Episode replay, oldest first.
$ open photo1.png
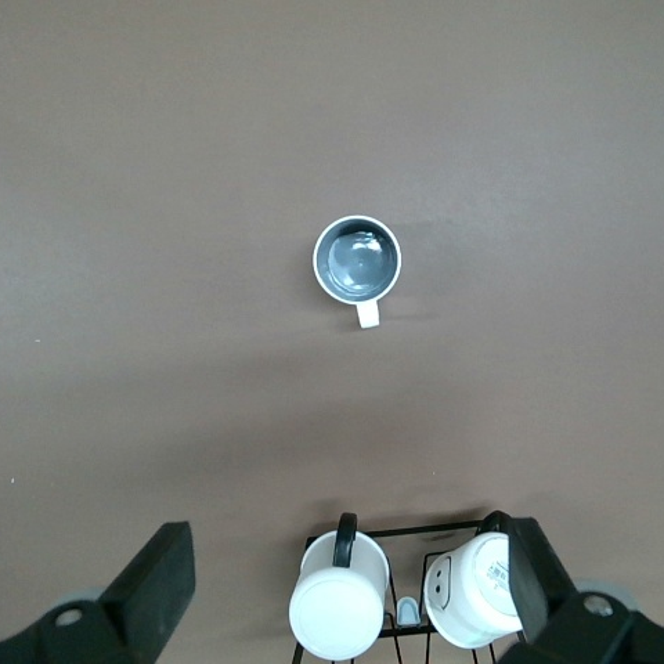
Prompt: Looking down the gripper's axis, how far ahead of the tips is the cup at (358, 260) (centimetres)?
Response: 41.5 cm.

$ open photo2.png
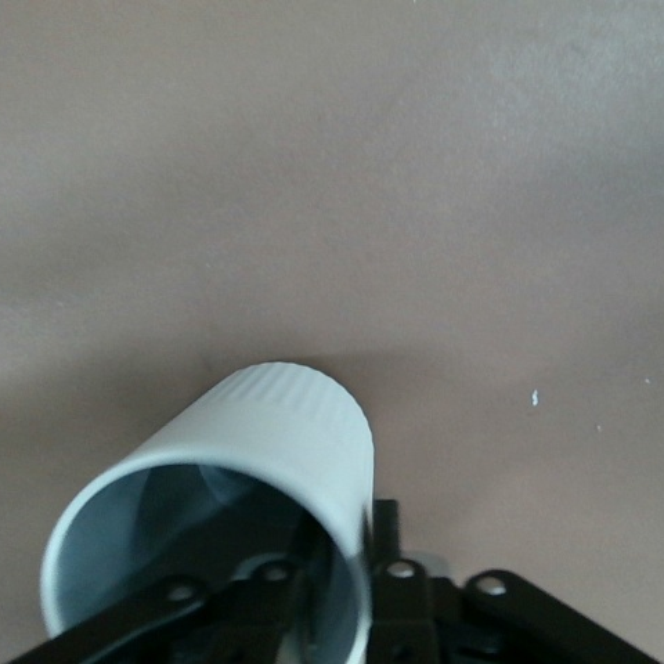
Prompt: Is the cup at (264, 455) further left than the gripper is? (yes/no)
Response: Yes.

